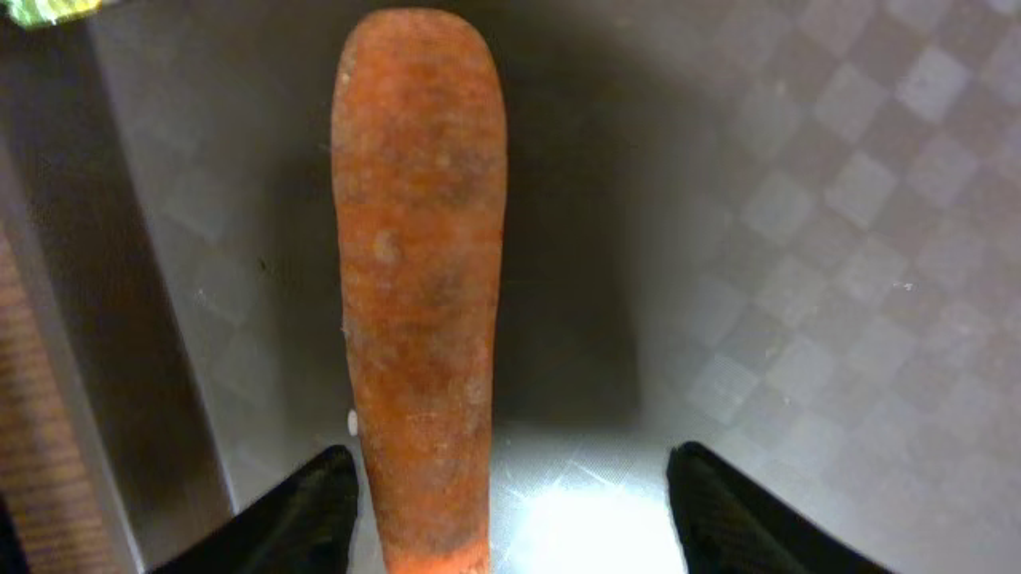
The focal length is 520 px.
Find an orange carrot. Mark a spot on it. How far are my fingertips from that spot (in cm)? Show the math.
Where the fingertips would meet: at (509, 470), depth ≈ 9.5 cm
Orange carrot: at (420, 129), depth ≈ 7.6 cm
Ahead = object depth - fingertip depth = 7.6 - 9.5 = -1.9 cm
Right of the fingertips ≈ -1.3 cm
Down from the fingertips ≈ -5.7 cm
Distance = sqrt(ahead^2 + right^2 + down^2) = sqrt((-1.9)^2 + (-1.3)^2 + (-5.7)^2) = 6.1 cm
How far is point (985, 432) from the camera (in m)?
0.115
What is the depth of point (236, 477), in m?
0.112
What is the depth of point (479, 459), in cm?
9.3
